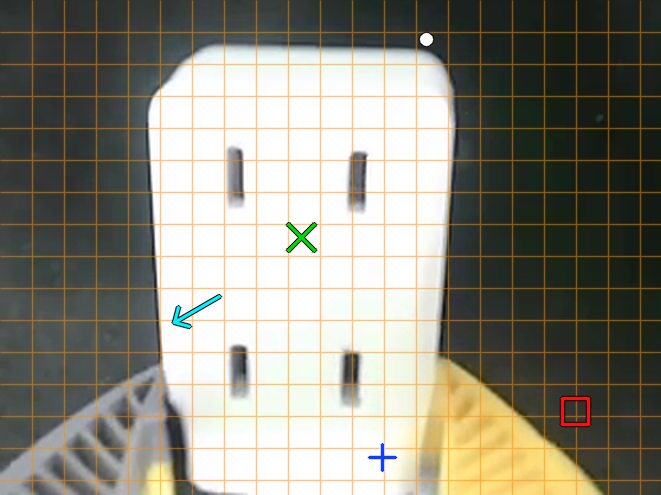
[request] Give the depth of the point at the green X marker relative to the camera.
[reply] About 10.7 cm.
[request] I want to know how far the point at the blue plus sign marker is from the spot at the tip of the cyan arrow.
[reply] About 3.0 cm.
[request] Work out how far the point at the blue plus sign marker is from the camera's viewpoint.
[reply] About 11.7 cm.
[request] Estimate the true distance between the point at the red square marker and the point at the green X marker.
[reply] About 5.9 cm.
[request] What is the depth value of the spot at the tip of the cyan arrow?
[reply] About 11.2 cm.
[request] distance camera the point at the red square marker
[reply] About 14.3 cm.
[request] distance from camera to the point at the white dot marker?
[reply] About 13.1 cm.
